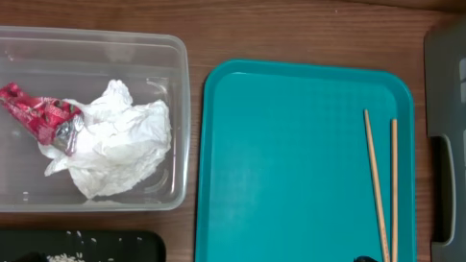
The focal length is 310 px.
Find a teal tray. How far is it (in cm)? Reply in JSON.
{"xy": [288, 218], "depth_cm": 42.7}
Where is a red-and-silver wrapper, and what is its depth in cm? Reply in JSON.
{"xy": [49, 117], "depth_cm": 35.7}
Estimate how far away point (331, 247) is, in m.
0.429
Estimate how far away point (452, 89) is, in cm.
42.7
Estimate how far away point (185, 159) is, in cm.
37.1
